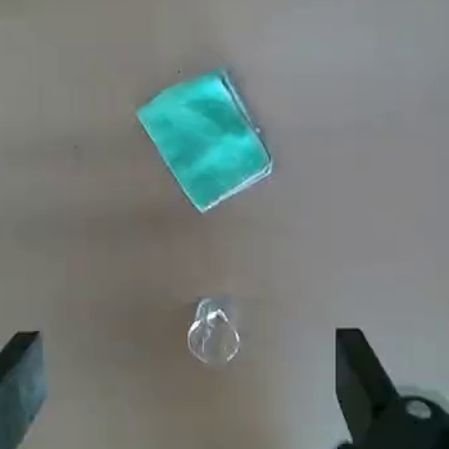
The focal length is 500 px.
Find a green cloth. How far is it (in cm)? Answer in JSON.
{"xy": [200, 127], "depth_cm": 58.7}
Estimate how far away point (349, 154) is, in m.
0.599
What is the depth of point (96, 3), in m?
0.588
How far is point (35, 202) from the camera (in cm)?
63.2
